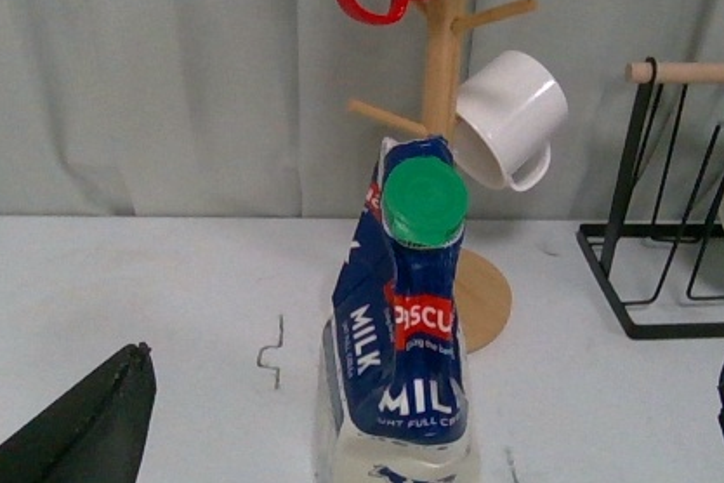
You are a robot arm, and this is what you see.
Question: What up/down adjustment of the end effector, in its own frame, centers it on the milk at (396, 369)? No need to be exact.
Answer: The gripper should go 11 centimetres down.

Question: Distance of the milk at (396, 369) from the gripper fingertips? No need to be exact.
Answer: Distance from the fingertips to the milk at (396, 369): 16 centimetres.

